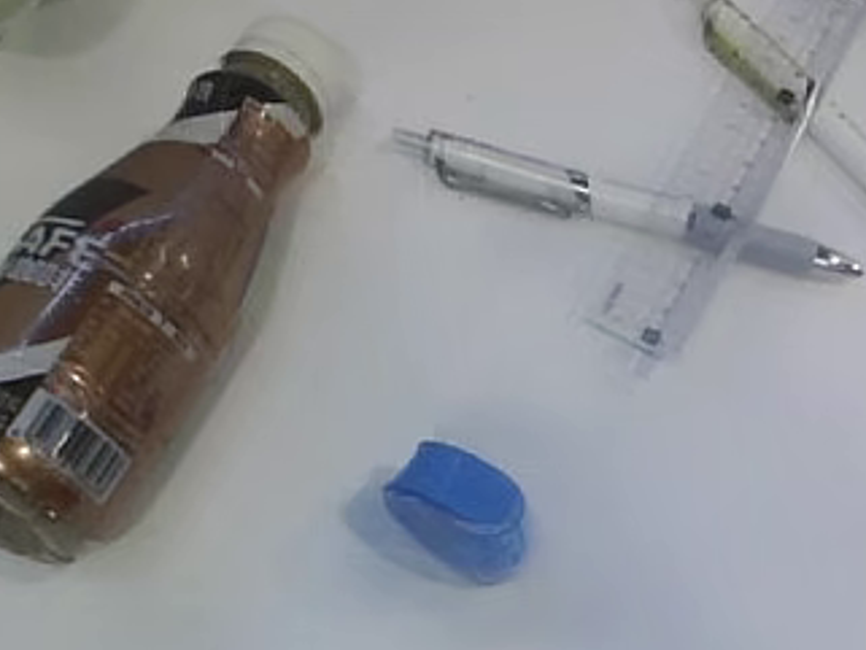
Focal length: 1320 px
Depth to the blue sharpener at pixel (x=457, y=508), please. The blue sharpener at pixel (x=457, y=508) sits about 0.331 m away.
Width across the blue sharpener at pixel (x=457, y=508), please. Around 0.039 m, I'd say.
